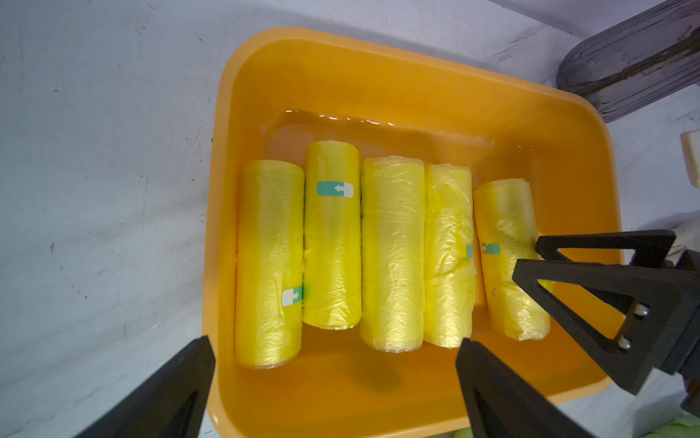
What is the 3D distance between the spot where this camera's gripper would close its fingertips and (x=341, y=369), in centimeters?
12.9

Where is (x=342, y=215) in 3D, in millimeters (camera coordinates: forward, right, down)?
(178, -3, 0)

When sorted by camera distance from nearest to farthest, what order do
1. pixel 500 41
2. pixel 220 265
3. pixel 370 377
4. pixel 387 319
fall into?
pixel 220 265 → pixel 387 319 → pixel 370 377 → pixel 500 41

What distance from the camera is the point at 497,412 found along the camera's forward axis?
74 mm

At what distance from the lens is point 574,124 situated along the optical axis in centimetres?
24.3

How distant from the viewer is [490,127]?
25.9cm

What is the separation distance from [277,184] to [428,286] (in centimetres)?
13.4

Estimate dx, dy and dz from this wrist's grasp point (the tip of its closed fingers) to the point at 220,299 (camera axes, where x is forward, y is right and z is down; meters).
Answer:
(0.040, -0.070, -0.007)

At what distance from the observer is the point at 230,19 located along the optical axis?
0.217 m

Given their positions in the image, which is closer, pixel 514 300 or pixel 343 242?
pixel 343 242

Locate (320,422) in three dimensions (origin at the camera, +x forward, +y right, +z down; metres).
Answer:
(0.158, -0.017, 0.125)

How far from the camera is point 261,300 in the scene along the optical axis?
158 mm

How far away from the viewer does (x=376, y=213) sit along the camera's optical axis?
18.0cm

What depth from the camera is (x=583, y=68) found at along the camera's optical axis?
304 mm

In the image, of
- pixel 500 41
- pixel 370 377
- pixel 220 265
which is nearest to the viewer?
pixel 220 265

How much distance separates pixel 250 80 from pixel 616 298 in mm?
278

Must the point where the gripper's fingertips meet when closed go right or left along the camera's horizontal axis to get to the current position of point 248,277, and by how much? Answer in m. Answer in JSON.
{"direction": "left", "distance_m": 0.064}

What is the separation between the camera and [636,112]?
0.371 m

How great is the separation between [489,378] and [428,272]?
11.5 cm

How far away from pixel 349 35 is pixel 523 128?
0.665ft

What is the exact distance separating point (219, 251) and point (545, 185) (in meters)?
0.347

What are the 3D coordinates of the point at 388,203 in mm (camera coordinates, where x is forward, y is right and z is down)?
(179, 30, -8)

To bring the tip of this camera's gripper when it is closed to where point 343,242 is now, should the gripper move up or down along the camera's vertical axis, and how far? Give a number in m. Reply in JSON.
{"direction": "up", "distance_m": 0.033}

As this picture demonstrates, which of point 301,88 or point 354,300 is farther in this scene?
point 301,88

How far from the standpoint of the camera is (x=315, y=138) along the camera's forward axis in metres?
0.226

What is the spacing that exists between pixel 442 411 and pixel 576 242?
163mm
